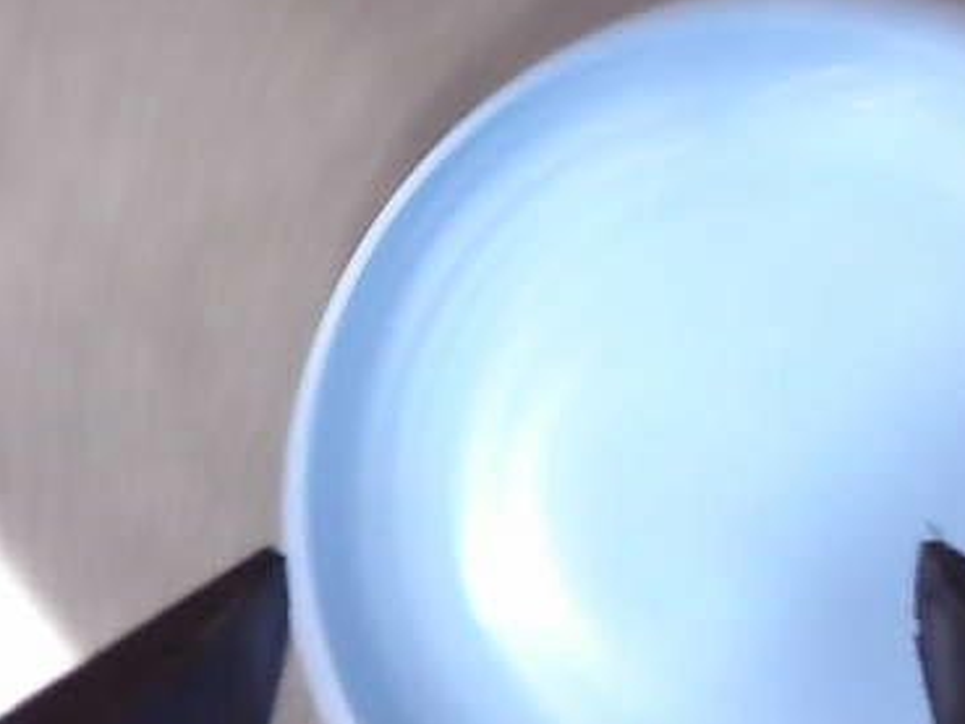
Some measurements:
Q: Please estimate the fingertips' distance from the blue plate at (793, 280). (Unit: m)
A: 0.144 m
